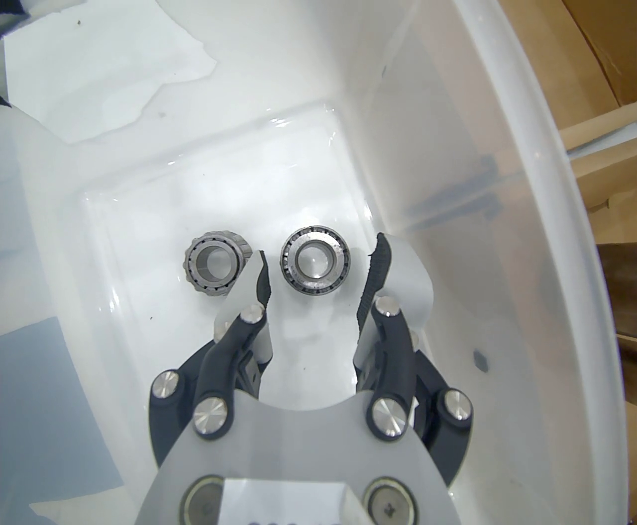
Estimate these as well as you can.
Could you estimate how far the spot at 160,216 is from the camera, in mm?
144 millimetres.
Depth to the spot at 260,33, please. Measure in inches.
5.8 inches.
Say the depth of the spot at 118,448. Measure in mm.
139 millimetres.
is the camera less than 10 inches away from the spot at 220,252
Yes.
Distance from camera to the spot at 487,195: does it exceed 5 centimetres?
Yes.
